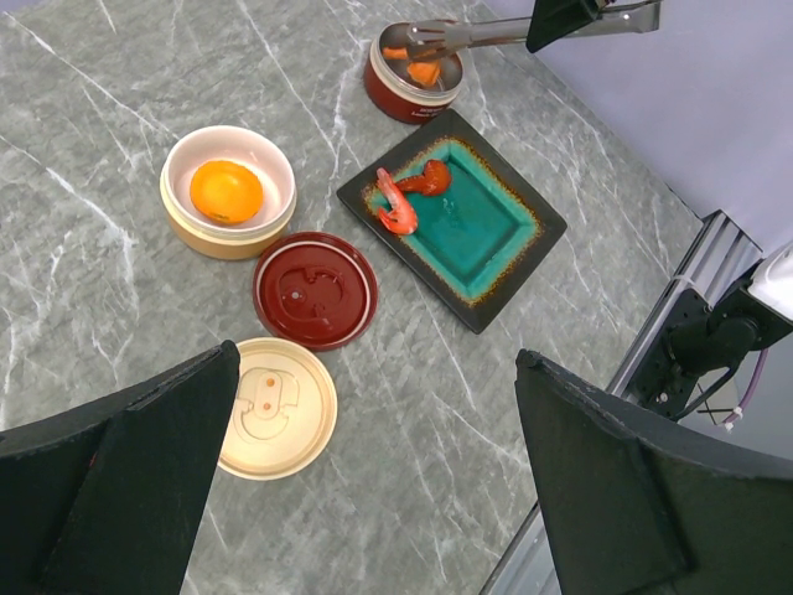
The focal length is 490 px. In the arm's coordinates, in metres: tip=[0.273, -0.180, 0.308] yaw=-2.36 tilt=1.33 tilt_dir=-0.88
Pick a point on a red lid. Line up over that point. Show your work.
Red lid: at (315, 285)
Going straight down, the gripper lands at: (273, 459)
Gap right in the image ≈ 0.022 m
Gap up in the image ≈ 0.161 m
Image right, in the arm's axes = (cos(yaw), sin(yaw)) = (cos(-2.36), sin(-2.36)) = (-0.710, -0.704)
Image up, in the arm's axes = (-sin(yaw), cos(yaw)) = (0.704, -0.710)
Move = gap right × image right + gap up × image up = 0.022 × (-0.710, -0.704) + 0.161 × (0.704, -0.710) = (0.098, -0.130) m
Target = tip + move = (0.273, -0.180) + (0.098, -0.130) = (0.371, -0.310) m
Distance to move = √(0.098² + (-0.130)²) = 0.163 m
Lined up before the move (within 0.02 m)? 0.163 ≥ 0.02, so no
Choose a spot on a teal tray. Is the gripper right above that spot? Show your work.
Teal tray: at (483, 236)
Going straight down, the gripper lands at: (273, 459)
Gap right in the image ≈ 0.207 m
Gap up in the image ≈ 0.254 m
Image right, in the arm's axes = (cos(yaw), sin(yaw)) = (cos(-2.36), sin(-2.36)) = (-0.710, -0.704)
Image up, in the arm's axes = (-sin(yaw), cos(yaw)) = (0.704, -0.710)
Move = gap right × image right + gap up × image up = 0.207 × (-0.710, -0.704) + 0.254 × (0.704, -0.710) = (0.032, -0.326) m
Target = tip + move = (0.273, -0.180) + (0.032, -0.326) = (0.305, -0.506) m
Distance to move = √(0.032² + (-0.326)²) = 0.328 m
Lined up (within 0.02 m)? 0.328 ≥ 0.02, so no
